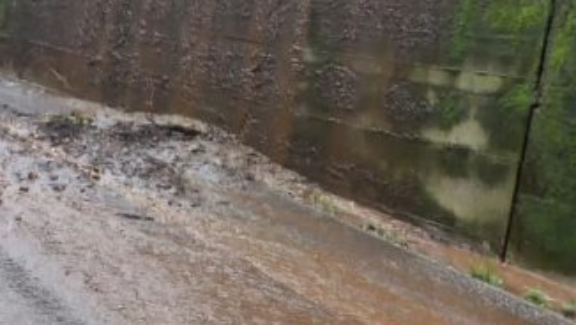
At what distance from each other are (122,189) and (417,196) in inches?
97.6

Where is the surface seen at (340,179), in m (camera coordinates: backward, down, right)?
(-8.55, 0.15, 0.47)

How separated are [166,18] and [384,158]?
441cm

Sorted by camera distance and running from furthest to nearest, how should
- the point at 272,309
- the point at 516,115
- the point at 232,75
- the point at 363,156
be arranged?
1. the point at 232,75
2. the point at 363,156
3. the point at 516,115
4. the point at 272,309

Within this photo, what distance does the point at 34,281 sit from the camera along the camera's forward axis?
17.5ft

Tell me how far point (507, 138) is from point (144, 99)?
19.5ft

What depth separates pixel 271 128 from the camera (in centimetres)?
946

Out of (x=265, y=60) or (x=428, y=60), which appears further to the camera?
(x=265, y=60)

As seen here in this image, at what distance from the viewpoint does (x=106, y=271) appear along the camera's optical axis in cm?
572

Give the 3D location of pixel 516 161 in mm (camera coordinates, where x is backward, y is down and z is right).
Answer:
(-6988, -6, 1660)

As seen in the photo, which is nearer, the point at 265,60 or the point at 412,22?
the point at 412,22

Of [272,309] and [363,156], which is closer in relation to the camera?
[272,309]

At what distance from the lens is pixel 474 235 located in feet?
23.8

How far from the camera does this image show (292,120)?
9182 mm

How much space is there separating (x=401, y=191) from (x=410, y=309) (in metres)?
2.21

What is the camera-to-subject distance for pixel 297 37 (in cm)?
917

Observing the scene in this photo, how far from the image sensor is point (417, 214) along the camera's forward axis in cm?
773

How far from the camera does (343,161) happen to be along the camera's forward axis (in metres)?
8.51

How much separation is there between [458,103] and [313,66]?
6.32 feet

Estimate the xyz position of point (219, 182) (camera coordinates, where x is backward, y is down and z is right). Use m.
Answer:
(-8.60, 0.19, -0.63)

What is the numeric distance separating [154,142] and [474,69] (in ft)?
12.5

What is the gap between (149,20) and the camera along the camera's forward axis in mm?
11807

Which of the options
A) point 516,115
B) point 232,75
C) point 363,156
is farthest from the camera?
point 232,75
